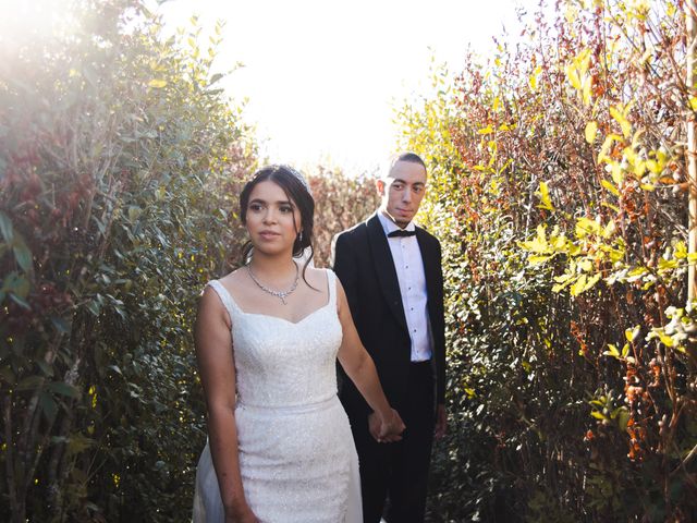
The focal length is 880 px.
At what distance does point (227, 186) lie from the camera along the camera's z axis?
8.80 metres

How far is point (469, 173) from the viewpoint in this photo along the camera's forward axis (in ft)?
19.8

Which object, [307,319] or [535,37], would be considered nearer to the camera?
[307,319]

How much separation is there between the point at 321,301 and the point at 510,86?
9.21 feet

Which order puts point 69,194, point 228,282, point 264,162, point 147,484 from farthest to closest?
point 264,162 → point 147,484 → point 228,282 → point 69,194

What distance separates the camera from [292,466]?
10.2 ft

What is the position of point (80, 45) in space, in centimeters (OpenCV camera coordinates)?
(-85, -68, 277)

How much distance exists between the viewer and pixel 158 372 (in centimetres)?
468

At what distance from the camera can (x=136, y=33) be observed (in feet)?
10.6

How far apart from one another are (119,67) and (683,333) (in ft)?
6.90

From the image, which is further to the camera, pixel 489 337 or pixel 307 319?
pixel 489 337

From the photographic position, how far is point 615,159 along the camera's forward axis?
3008 millimetres

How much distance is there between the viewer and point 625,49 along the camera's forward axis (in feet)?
12.2

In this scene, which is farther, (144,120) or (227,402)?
(144,120)

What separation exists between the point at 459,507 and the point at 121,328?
262 centimetres

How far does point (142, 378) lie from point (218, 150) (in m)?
2.75

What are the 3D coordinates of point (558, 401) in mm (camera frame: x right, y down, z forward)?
(1067, 712, 4473)

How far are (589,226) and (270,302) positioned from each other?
1139 millimetres

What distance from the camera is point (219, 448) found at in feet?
9.54

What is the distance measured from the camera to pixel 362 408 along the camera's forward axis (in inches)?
184

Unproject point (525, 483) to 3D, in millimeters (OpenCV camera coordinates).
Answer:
(965, 1209, 4793)

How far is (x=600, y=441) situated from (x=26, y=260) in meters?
2.56

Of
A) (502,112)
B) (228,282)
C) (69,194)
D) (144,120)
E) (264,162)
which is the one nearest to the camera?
(69,194)
